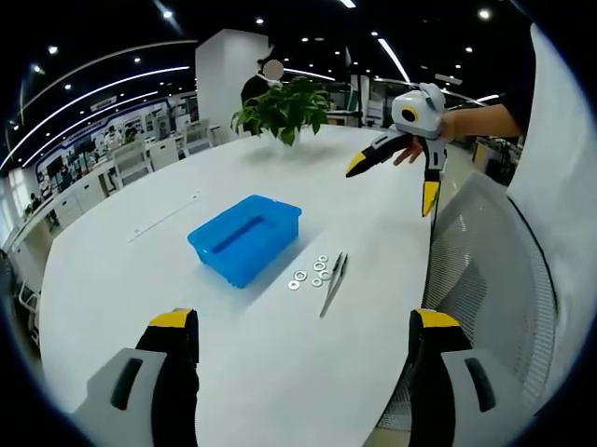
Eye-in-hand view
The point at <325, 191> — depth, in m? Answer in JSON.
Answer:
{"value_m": 0.51}
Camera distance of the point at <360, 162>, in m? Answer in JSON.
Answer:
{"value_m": 0.31}
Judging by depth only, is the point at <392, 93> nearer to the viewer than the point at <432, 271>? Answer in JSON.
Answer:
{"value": false}
